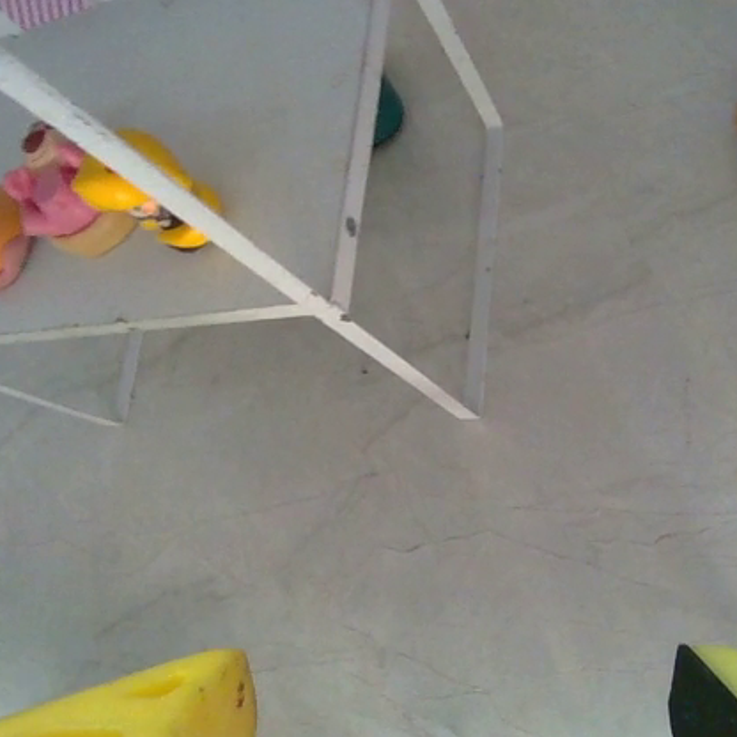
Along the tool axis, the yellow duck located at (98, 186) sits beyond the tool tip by 20.1 centimeters.
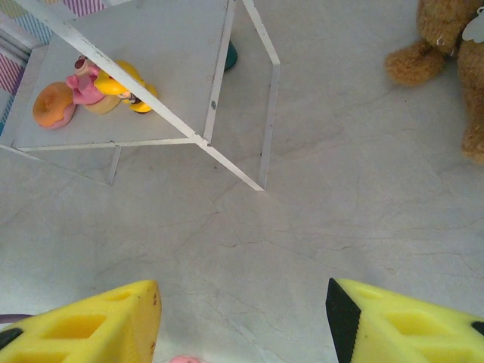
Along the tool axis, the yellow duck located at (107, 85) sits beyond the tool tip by 19.6 centimeters.
